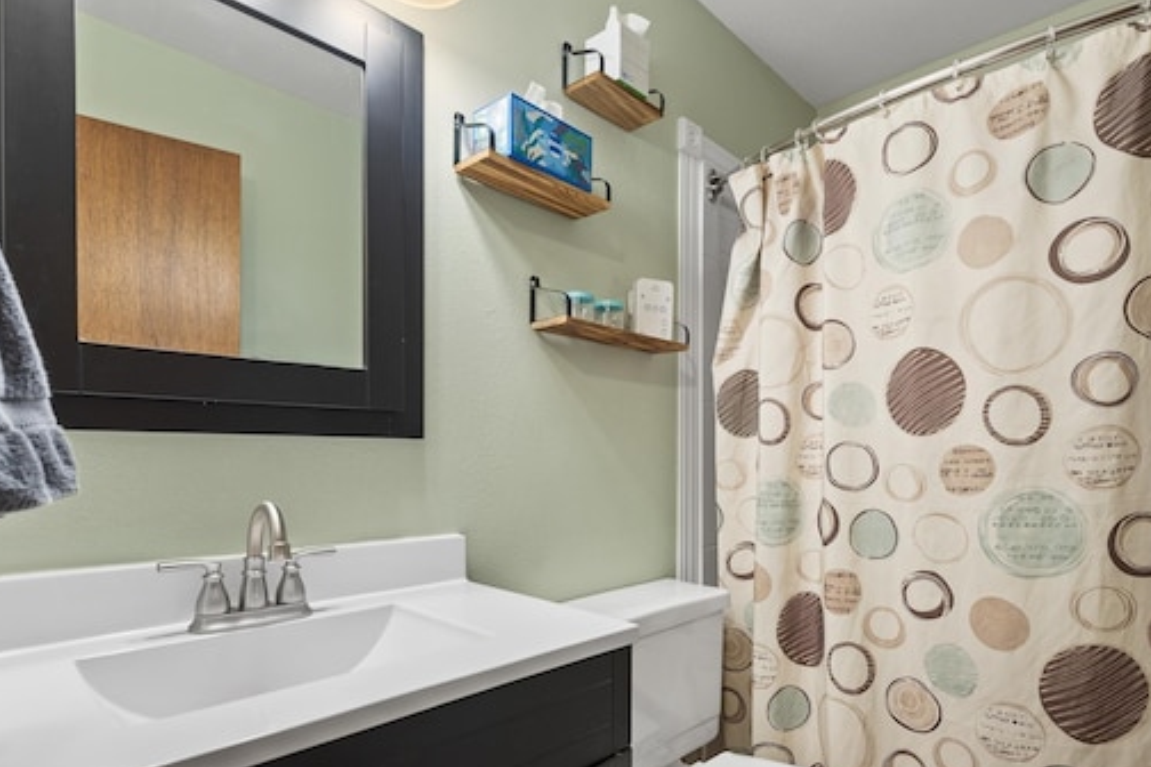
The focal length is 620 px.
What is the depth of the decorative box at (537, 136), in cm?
120.1
